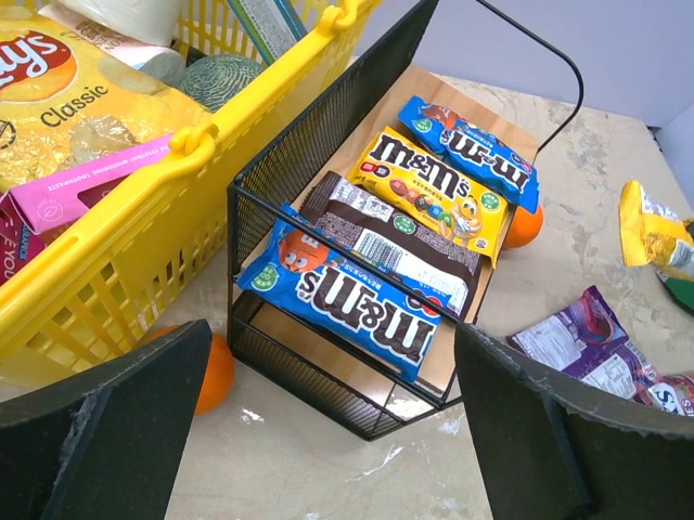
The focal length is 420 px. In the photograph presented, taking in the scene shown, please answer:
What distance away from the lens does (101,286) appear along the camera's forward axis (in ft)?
0.74

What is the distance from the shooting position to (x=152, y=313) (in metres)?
0.35

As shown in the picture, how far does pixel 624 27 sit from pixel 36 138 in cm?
81.3

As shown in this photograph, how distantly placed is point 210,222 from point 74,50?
17.5 cm

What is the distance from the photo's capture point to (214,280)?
0.43m

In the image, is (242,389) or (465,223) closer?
(465,223)

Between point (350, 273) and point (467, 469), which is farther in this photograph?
point (467, 469)

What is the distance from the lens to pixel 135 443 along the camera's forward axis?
9.5 centimetres

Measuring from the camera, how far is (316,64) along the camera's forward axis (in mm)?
298

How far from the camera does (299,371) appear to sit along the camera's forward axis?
1.108 ft

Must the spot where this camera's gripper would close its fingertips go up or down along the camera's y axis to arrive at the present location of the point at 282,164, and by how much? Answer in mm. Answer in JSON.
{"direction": "up", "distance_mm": 80}

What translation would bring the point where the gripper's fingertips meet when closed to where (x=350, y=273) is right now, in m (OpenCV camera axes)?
(0.006, -0.018, 0.102)

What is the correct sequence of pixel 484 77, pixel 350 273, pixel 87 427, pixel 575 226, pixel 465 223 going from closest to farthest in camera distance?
pixel 87 427 → pixel 350 273 → pixel 465 223 → pixel 575 226 → pixel 484 77

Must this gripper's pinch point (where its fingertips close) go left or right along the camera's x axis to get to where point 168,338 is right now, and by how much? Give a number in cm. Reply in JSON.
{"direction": "left", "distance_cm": 4.5}

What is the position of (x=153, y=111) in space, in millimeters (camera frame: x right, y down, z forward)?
(-162, -123, 338)

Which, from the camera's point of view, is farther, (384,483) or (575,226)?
(575,226)

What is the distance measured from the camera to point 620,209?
0.31m

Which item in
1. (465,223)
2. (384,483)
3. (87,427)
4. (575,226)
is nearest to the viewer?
(87,427)

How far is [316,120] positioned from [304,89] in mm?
88

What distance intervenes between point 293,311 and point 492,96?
0.64m

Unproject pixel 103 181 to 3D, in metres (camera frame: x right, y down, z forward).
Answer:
(-0.168, -0.055, 0.280)

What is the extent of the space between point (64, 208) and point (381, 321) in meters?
0.21

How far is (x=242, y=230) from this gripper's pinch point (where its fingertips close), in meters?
0.11

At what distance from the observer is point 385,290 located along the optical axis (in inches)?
10.02

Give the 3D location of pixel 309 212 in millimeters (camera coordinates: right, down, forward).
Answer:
(-30, -34, 288)

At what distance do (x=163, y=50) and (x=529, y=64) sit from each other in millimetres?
591

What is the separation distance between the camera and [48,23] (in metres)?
0.35
